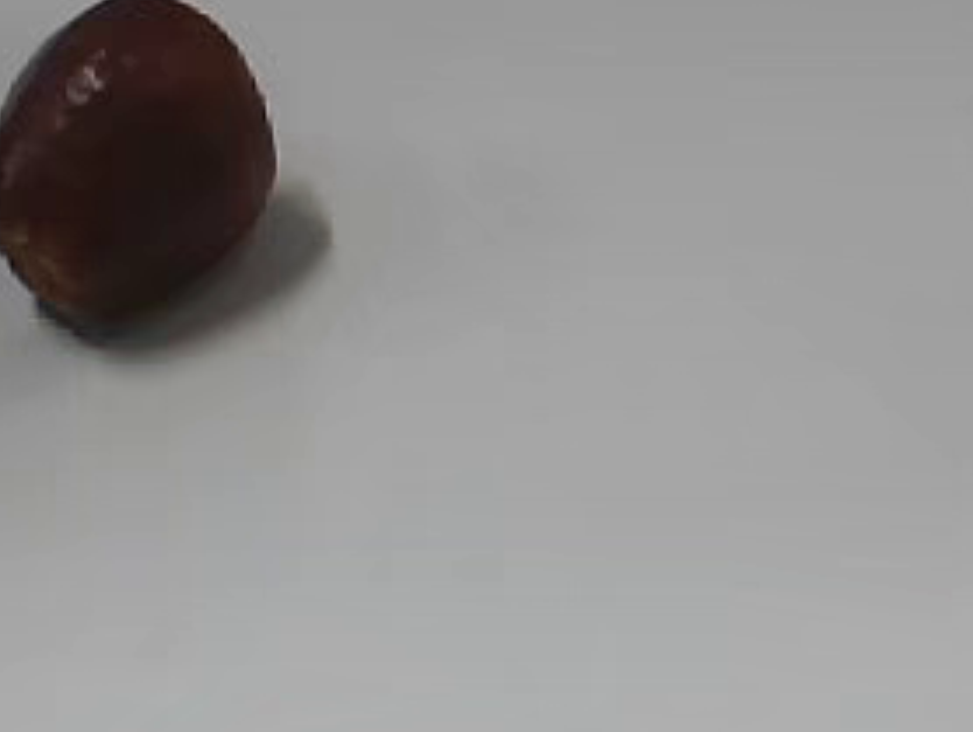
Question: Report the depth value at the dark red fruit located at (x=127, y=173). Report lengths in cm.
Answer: About 45 cm

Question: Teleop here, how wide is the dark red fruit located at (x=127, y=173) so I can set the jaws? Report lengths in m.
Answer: About 0.08 m

